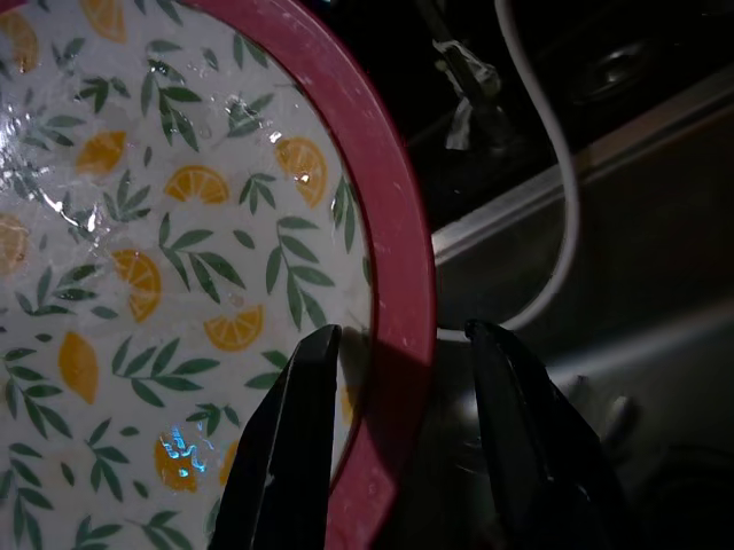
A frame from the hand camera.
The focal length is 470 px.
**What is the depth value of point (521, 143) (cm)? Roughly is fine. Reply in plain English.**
Point (521, 143) is at a depth of 43 cm.

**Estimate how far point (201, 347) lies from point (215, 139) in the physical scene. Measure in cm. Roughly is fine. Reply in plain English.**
distance from point (215, 139) to point (201, 347) is roughly 6 cm

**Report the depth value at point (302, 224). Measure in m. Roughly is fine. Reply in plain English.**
The range from the camera to point (302, 224) is 0.12 m.

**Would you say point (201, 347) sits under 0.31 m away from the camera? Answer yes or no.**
Yes

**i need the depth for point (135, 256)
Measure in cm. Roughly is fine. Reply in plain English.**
In this image, the depth of point (135, 256) is roughly 13 cm.

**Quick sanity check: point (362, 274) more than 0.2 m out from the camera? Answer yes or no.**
No

